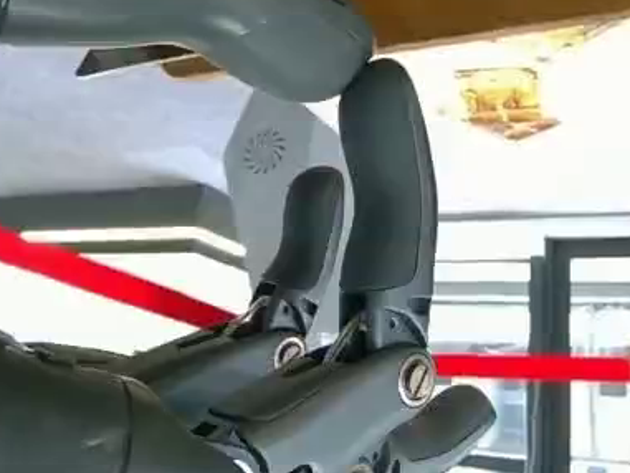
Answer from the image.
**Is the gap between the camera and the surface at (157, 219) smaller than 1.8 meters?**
no

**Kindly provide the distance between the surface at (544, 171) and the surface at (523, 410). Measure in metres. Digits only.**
1.31

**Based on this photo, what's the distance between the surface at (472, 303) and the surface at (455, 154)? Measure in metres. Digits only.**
1.33

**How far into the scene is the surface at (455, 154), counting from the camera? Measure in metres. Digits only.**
2.82

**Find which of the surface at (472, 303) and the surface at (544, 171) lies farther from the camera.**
surface at (472, 303)

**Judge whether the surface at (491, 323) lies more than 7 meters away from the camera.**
no

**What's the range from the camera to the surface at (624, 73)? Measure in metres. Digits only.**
0.44

